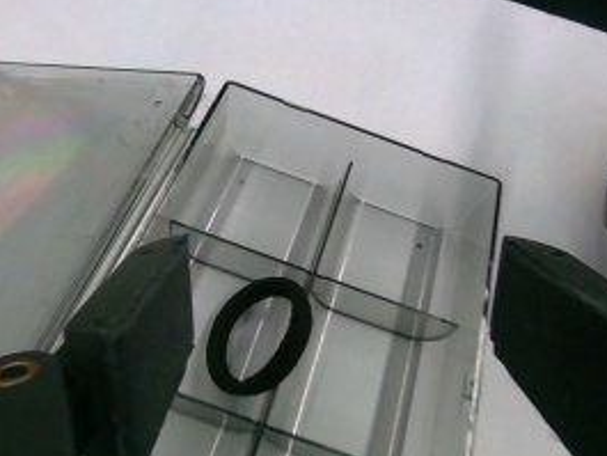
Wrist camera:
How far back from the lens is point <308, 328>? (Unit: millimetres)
171 mm.
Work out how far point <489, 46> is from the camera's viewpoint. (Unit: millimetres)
320 mm.
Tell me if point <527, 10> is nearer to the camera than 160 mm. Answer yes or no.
No.
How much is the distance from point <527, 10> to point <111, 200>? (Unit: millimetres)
307 mm.
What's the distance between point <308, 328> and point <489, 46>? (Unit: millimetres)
242 mm.
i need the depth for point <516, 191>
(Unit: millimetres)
264 mm.
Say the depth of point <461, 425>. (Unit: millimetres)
159 mm.
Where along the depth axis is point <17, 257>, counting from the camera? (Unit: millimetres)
198 mm.
